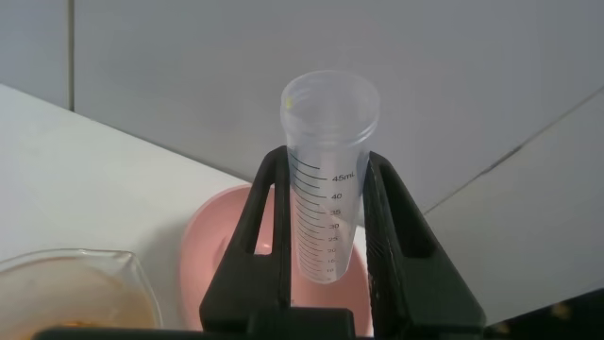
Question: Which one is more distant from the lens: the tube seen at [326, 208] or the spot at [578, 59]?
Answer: Farther: the spot at [578, 59]

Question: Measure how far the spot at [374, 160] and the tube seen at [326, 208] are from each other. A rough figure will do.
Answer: About 0.03m, straight-line.

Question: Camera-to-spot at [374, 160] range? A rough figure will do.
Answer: Roughly 0.11m.

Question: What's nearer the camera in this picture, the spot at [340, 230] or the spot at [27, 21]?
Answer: It looks like the spot at [340, 230] is nearer.

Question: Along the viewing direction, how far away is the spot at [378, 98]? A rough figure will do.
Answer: Its depth is about 0.27m.

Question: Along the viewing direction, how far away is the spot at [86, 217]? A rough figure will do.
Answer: That's 0.24m.

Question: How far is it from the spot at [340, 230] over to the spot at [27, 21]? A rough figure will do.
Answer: About 0.29m apart.

